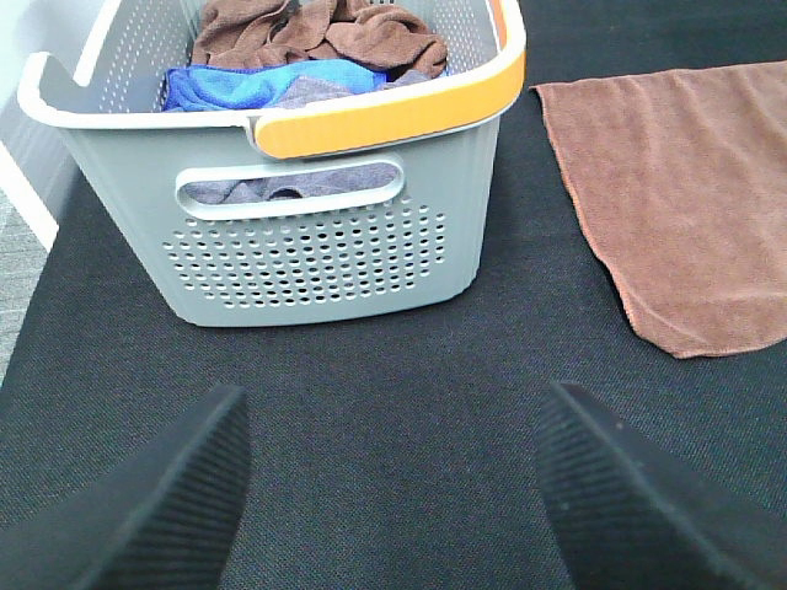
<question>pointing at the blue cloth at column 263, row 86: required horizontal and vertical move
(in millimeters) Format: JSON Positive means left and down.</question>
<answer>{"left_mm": 94, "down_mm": -36}</answer>
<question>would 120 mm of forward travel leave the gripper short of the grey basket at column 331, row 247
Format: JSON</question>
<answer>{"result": true}</answer>
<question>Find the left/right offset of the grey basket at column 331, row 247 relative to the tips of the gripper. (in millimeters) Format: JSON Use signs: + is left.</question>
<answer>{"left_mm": 33}</answer>
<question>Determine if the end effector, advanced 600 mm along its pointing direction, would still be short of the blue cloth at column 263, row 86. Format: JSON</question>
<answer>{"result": false}</answer>
